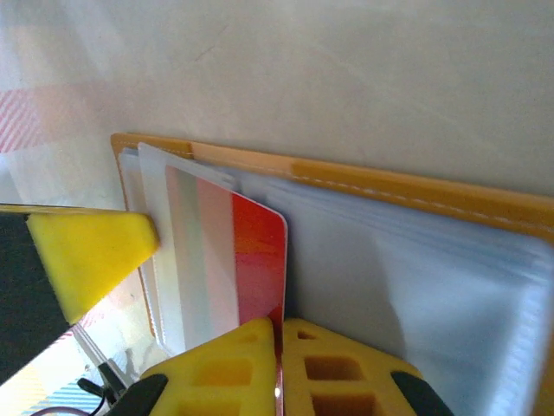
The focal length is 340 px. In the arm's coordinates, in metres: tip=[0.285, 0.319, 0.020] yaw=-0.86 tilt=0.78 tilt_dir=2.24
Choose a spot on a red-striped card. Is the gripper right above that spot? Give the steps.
Red-striped card: pixel (255, 260)
Spot straight below the gripper: (292, 326)
Gap right in the image: about -0.011 m
Gap up in the image: about 0.019 m
Image right, in the arm's axes = (cos(yaw), sin(yaw)) = (cos(-0.86), sin(-0.86)) = (0.652, -0.758)
Image up, in the arm's axes = (-sin(yaw), cos(yaw)) = (0.758, 0.652)
Move = gap right * image right + gap up * image up = -0.011 * (0.652, -0.758) + 0.019 * (0.758, 0.652) = (0.007, 0.021) m
New position = tip + move = (0.285, 0.319) + (0.007, 0.021) = (0.292, 0.340) m
Distance to move = sqrt(0.007^2 + 0.021^2) = 0.022 m
Lined up (within 0.02 m)? 0.022 >= 0.02, so no
